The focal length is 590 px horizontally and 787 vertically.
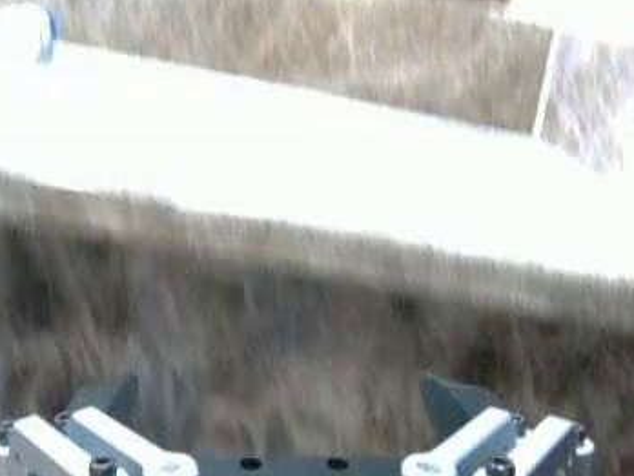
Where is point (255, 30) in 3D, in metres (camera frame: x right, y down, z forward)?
(-0.076, -0.191, 0.719)

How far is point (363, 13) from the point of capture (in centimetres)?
73.0

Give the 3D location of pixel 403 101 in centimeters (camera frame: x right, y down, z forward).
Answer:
(10.7, -13.0, 76.3)

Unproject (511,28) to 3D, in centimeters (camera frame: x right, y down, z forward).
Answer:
(23.8, -19.6, 75.8)

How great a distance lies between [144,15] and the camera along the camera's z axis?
0.699m

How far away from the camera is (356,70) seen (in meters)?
0.746

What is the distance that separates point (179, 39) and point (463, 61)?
35.5 cm

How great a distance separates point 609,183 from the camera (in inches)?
25.32

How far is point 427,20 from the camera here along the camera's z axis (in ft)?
2.439

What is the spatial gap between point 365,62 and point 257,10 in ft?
0.467

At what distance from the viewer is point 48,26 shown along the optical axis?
623 mm

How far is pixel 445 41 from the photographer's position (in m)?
0.752

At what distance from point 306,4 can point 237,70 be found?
0.104m

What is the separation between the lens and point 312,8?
0.720m

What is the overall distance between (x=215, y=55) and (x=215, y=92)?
8.1 centimetres

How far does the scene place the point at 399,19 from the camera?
73.8 centimetres
